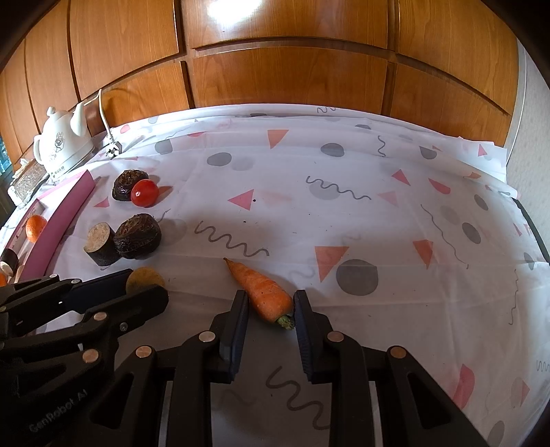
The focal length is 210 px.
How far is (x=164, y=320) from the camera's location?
0.370ft

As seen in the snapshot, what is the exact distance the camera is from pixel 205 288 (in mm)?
129

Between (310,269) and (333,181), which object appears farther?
(333,181)

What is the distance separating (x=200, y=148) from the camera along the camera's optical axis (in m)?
0.25

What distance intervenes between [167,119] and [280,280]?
0.40 meters

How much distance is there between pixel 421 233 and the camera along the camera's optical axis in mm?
150

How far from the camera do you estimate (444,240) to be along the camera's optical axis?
14.3 centimetres

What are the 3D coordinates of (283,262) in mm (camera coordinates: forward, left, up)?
(141, -9, -15)

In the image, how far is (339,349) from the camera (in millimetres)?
69

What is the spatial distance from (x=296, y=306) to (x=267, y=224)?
7.7cm

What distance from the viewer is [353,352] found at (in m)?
0.07

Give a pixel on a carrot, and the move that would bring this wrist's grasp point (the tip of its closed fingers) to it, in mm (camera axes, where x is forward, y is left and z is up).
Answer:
(263, 291), offset (-17, 5, 9)

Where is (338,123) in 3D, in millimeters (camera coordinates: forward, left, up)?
(296, -112, 190)

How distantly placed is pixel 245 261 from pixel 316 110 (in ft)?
1.00

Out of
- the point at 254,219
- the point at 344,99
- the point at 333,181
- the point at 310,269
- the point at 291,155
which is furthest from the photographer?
the point at 344,99

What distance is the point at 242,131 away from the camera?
0.24 metres

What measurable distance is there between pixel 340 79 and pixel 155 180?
1.113ft

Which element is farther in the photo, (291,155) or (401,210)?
(291,155)

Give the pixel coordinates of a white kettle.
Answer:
[64,144]
